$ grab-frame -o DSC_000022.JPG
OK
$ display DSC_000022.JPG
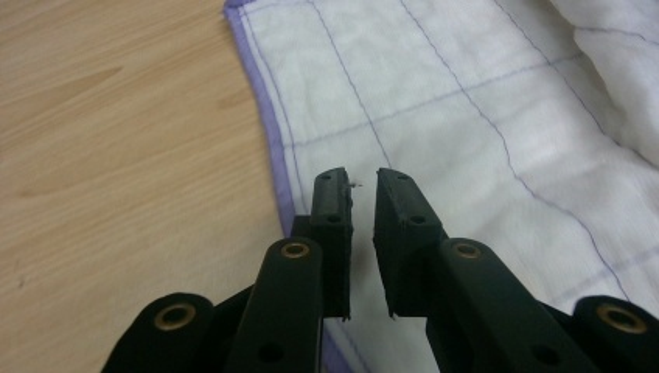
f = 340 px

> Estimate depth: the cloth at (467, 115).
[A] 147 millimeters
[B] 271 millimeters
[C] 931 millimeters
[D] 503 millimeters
[A]
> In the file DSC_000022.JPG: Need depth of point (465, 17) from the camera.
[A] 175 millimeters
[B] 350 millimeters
[A]
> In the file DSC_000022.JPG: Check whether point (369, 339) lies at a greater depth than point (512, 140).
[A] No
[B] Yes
[A]
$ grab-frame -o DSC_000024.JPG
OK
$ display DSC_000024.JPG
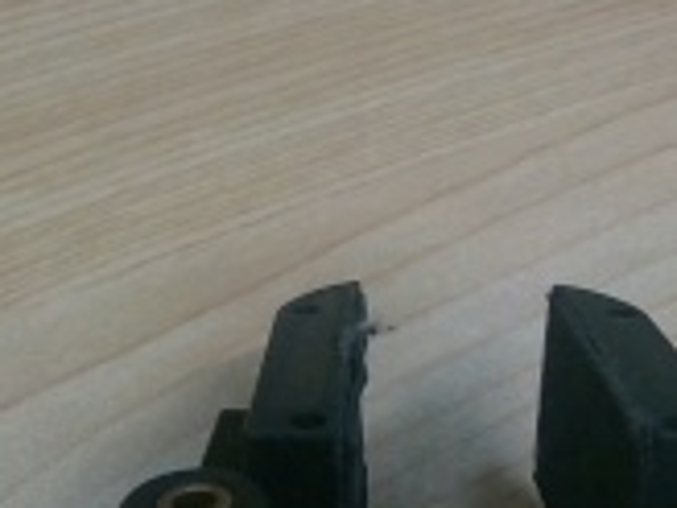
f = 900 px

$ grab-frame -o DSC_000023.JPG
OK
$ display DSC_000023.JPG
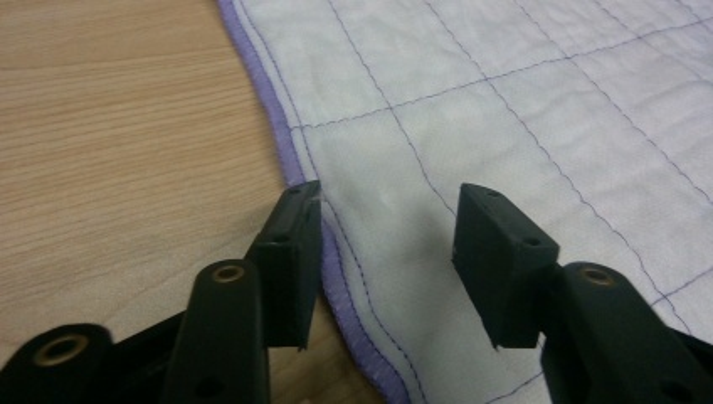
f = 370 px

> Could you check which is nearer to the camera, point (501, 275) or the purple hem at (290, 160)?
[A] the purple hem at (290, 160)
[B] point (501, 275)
[B]
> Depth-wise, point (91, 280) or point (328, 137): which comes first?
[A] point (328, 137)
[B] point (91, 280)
[B]
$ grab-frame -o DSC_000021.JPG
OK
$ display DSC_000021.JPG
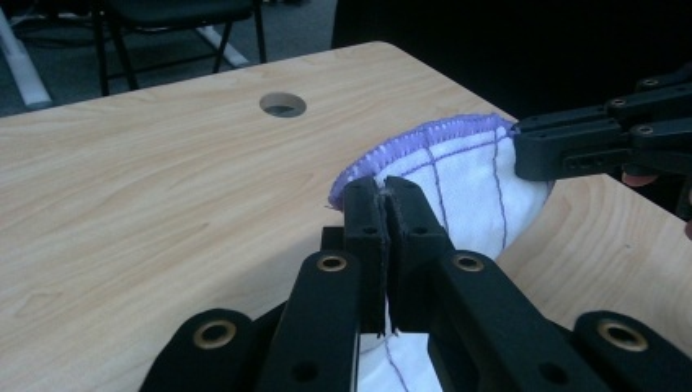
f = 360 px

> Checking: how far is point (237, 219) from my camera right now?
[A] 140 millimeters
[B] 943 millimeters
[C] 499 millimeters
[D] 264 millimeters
[D]
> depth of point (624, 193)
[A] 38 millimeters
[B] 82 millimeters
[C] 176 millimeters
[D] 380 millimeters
[D]
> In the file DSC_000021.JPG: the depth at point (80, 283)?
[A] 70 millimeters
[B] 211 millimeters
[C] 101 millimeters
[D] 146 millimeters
[B]
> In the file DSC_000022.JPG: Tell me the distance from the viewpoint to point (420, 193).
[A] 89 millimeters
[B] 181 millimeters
[A]
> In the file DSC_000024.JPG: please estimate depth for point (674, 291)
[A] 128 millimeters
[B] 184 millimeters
[A]
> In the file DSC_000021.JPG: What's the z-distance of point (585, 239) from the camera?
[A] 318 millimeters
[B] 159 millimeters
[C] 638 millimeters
[A]
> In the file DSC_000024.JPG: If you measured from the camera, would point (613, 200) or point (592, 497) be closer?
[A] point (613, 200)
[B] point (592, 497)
[B]
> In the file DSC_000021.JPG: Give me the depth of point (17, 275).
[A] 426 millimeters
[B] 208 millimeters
[B]
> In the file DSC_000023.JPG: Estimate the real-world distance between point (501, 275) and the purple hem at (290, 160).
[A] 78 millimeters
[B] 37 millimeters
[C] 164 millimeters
[A]
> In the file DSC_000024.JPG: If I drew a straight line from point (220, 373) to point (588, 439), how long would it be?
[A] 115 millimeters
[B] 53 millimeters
[B]
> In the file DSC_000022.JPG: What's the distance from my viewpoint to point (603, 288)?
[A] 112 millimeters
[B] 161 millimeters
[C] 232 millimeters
[A]
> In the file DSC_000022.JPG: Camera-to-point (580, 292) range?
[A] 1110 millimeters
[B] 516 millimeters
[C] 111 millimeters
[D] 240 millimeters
[C]
